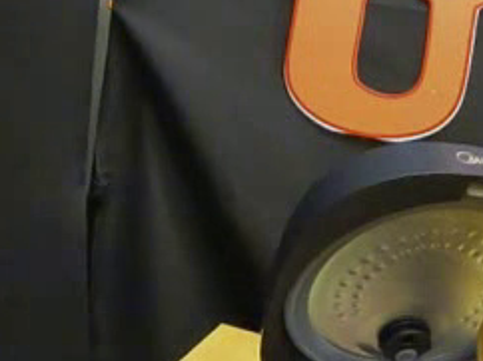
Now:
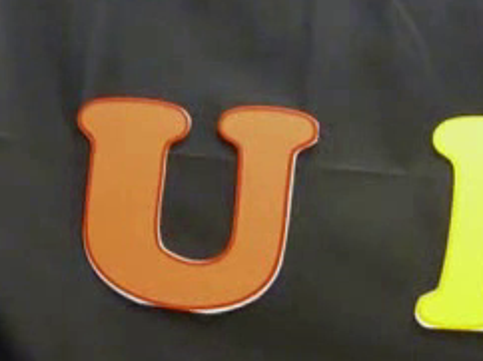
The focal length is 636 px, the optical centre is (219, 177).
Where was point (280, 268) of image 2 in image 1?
[461, 103]
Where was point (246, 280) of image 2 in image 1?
[431, 112]
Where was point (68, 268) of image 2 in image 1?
[268, 96]
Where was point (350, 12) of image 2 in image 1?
out of view
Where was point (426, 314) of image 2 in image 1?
out of view
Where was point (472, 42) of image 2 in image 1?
out of view
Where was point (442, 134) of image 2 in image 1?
out of view
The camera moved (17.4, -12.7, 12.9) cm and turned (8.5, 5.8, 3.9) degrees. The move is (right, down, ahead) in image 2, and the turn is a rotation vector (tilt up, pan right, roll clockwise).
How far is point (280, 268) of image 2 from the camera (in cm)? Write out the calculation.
Same point in image 1: (461, 103)
Lens distortion: too large to triangulate
Depth by eye ~ 76.5 cm
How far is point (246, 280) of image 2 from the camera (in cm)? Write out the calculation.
Same point in image 1: (431, 112)
Lens distortion: too large to triangulate
Depth by eye ~ 76.9 cm
